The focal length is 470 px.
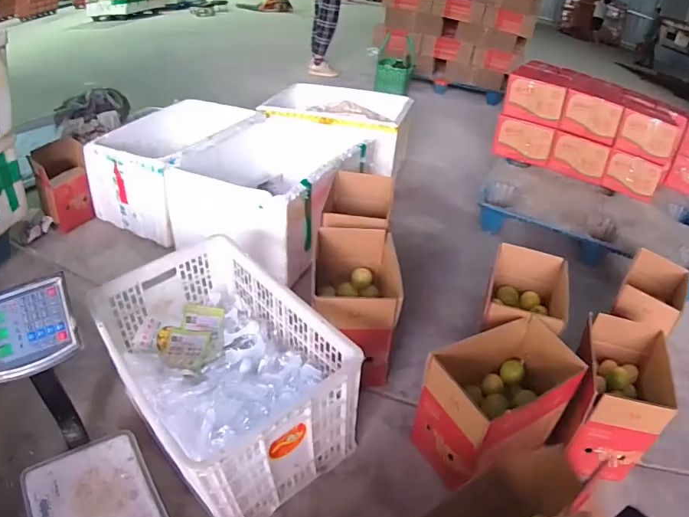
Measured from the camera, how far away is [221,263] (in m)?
1.06

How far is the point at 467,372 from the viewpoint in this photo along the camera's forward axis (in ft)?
2.84

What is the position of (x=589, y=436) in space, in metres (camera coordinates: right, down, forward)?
(0.478, 0.362, 0.804)

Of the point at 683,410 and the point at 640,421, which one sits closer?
the point at 640,421

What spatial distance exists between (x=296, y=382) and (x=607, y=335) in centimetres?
73.4

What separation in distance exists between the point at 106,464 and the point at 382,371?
650 millimetres

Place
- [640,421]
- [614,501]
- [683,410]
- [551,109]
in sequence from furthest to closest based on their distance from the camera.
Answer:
1. [551,109]
2. [683,410]
3. [614,501]
4. [640,421]

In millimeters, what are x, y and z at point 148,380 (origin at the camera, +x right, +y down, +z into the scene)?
(-399, 233, 861)

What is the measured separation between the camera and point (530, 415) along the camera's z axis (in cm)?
71.4

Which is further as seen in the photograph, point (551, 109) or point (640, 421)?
point (551, 109)

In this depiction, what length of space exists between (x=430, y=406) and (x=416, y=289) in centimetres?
58.5

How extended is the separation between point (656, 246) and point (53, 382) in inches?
75.56

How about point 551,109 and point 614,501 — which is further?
point 551,109

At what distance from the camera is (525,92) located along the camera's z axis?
5.840 ft

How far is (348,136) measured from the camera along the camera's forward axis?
170.4 centimetres

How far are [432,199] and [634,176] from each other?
0.87 m

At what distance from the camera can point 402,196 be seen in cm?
193.8

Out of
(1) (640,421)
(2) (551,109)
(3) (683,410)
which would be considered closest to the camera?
(1) (640,421)

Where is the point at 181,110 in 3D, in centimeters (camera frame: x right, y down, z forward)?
(-66.0, -57.3, 172.2)

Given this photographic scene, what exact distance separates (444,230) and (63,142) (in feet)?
5.09

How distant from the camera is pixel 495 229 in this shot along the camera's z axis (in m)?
1.64

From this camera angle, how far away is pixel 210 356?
98.1 centimetres

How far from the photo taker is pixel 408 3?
9.217 feet
